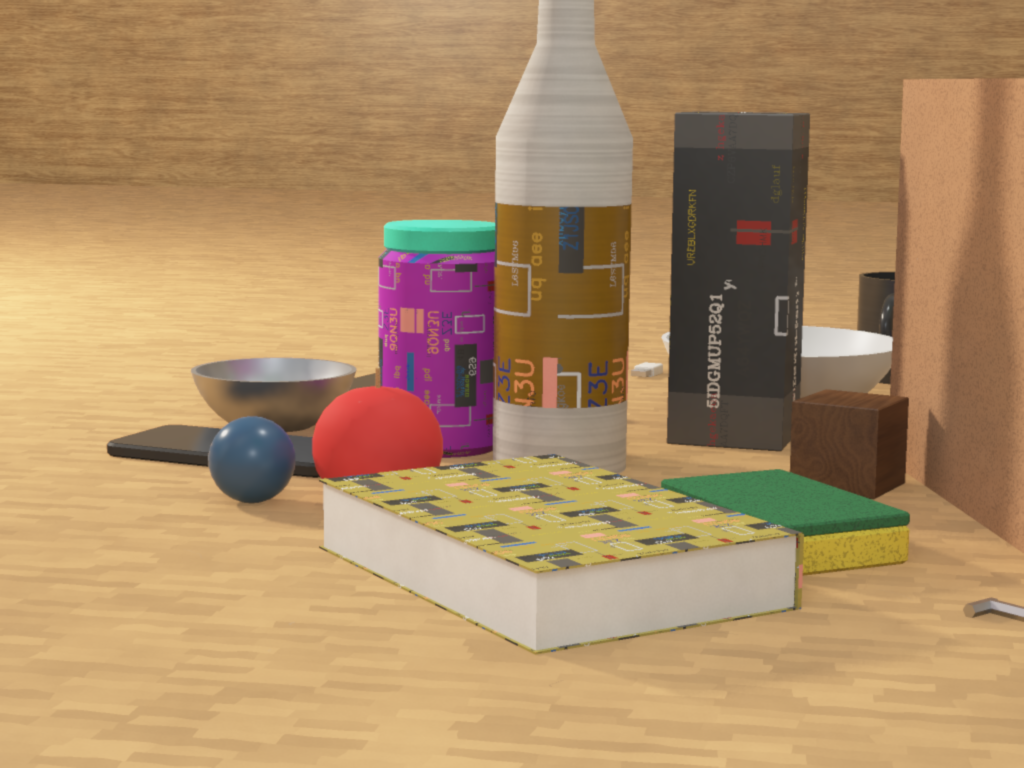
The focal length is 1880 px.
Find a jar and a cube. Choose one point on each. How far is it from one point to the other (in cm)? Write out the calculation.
Jar: pixel (441, 324), depth: about 107.3 cm
Cube: pixel (851, 440), depth: about 99.5 cm
Difference across the image: about 22.9 cm
Depth difference = 107.3 - 99.5 = 7.8 cm
Straight-line distance = sqrt(difference across the image^2 + depth difference^2) = sqrt(22.9^2 + 7.8^2) = 24.2 cm
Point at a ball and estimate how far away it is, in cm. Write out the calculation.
Position in the image: (251, 459)
Edges: (208, 460), (295, 460)
Size in the image = 295 - 208 = 87 px
Real size: about 4.4 cm
Depth = focal length * real size / size in the image = 1880 * 4.4 / 87 = 95.1 cm
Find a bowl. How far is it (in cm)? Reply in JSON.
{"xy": [273, 397], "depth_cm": 113.5}
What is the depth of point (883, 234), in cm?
282.7
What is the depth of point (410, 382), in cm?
108.3
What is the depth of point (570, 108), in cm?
101.0
